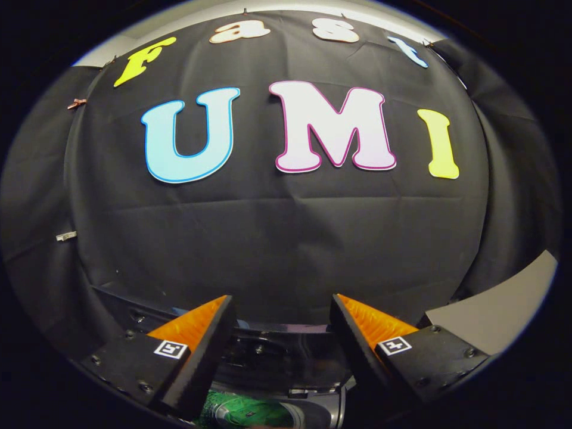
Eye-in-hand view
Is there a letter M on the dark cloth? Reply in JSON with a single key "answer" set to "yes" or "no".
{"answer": "yes"}
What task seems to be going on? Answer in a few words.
Unclear; the open gripper faces a lettered backdrop.
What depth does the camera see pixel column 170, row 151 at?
Around 17.7 in
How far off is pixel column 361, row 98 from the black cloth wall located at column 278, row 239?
Around 21.1 in
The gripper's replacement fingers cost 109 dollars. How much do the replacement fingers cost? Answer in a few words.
109 dollars
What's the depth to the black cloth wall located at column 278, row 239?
Around 20.0 in
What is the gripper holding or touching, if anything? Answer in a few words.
Nothing; it is empty.
